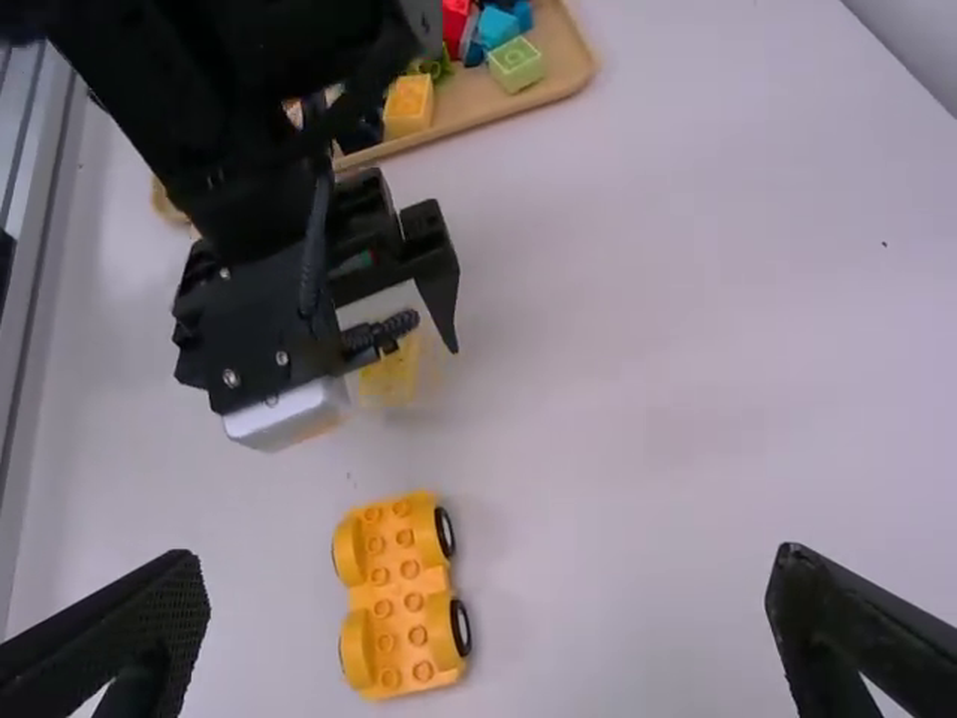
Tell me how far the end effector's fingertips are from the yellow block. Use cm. That's about 42.8 centimetres.
